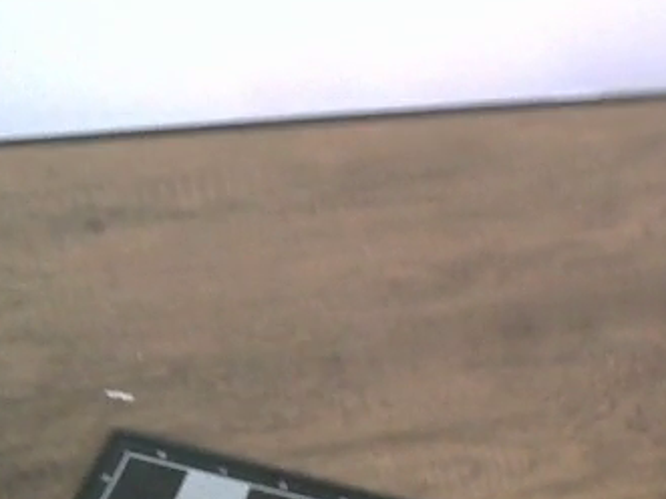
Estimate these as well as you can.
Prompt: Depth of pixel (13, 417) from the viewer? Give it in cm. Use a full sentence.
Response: Looking through the camera, pixel (13, 417) is about 43.2 cm away.

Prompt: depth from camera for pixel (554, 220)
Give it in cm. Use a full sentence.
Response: Pixel (554, 220) is at a depth of 57.8 cm.

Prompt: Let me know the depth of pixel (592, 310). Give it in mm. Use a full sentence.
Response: The distance between the lens and pixel (592, 310) is 513 mm.

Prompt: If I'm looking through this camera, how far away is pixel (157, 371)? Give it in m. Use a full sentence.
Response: Along the camera's viewing axis, pixel (157, 371) is 0.459 m out.

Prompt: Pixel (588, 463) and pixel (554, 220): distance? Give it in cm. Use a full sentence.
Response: The distance from pixel (588, 463) to pixel (554, 220) is 21.1 cm.

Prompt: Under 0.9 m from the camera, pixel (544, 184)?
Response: Yes

